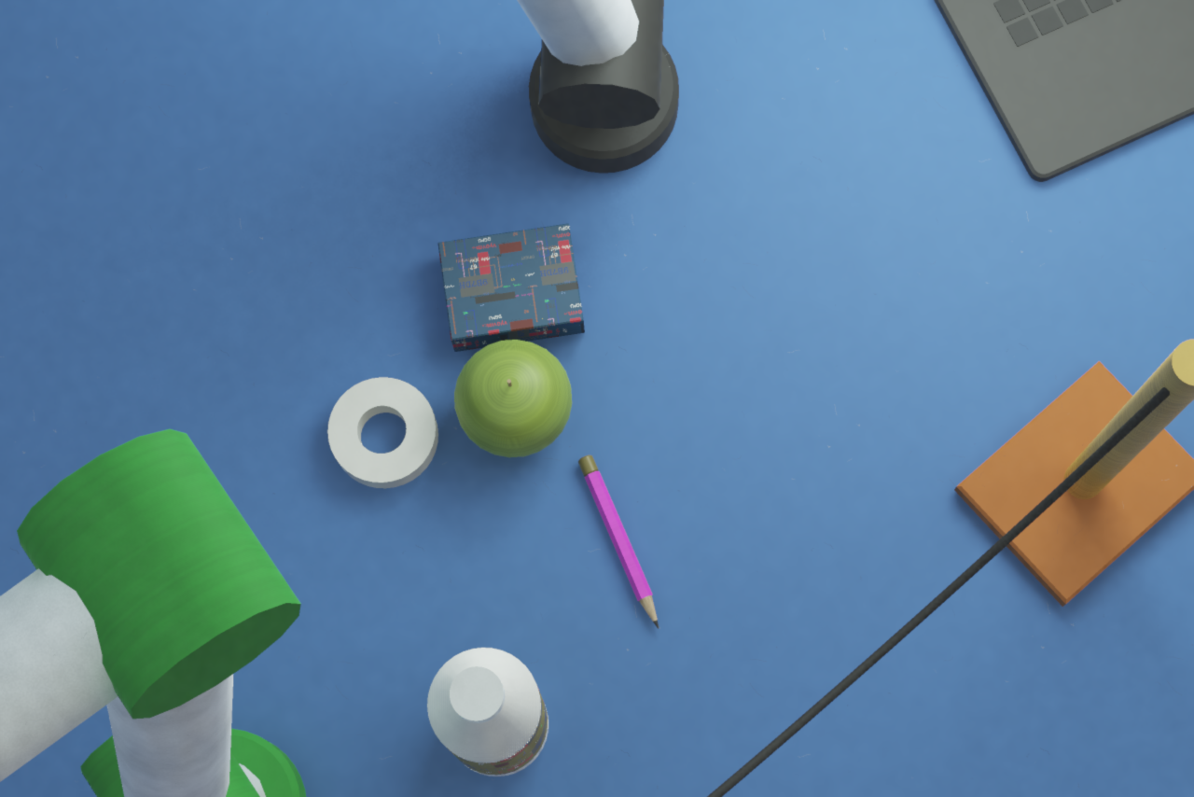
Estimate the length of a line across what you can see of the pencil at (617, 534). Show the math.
True size ≈ 12.1 cm
Edge pixels: (584, 456), (658, 628)
Size in the image = √((658 − 584)² + (628 − 456)²) = 187 px
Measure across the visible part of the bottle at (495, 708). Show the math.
True size ≈ 6.3 cm
Edge pixels: (438, 737), (537, 688)
Size in the image = √((537 − 438)² + (737 − 688)²) = 110 px
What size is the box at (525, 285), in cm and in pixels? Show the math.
True size ≈ 8.6 cm
Edge pixels: (445, 297), (576, 278)
Size in the image = √((576 − 445)² + (297 − 278)²) = 132 px
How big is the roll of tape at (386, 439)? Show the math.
True size ≈ 7.3 cm
Edge pixels: (358, 383), (407, 482)
Size in the image = √((407 − 358)² + (482 − 383)²) = 110 px
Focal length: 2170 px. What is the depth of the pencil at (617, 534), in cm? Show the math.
Depth = focal length × true size / size in the image = 2170 × 12.1 / 187 = 140.4 cm
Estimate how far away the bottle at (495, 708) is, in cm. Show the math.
Depth = focal length × true size / size in the image = 2170 × 6.3 / 110 = 124.3 cm
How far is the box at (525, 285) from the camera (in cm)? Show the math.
Depth = focal length × true size / size in the image = 2170 × 8.6 / 132 = 141.4 cm
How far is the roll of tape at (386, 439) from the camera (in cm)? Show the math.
Depth = focal length × true size / size in the image = 2170 × 7.3 / 110 = 144.0 cm
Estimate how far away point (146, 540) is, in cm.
78.1
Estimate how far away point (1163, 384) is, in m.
1.129
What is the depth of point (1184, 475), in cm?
138.8
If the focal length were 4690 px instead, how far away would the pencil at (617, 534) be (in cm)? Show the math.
Depth = focal length × true size / size in the image = 4690 × 12.1 / 187 = 303.5 cm
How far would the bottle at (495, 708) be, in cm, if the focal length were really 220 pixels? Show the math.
Depth = focal length × true size / size in the image = 220 × 6.3 / 110 = 12.6 cm
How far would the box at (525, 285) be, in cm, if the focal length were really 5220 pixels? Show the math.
Depth = focal length × true size / size in the image = 5220 × 8.6 / 132 = 340.1 cm
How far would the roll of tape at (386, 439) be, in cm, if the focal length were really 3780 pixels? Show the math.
Depth = focal length × true size / size in the image = 3780 × 7.3 / 110 = 250.9 cm
